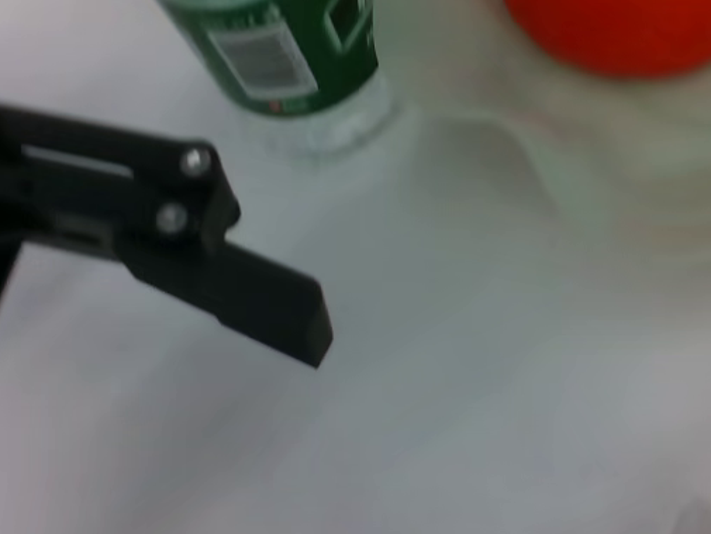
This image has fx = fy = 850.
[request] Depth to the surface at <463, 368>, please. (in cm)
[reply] 24
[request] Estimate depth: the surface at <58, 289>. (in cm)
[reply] 29
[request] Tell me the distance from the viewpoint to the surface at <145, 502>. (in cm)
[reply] 25
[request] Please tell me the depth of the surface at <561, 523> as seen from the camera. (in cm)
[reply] 22
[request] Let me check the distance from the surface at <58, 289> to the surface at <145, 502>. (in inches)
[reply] 3
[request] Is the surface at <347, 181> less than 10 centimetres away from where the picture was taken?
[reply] nope
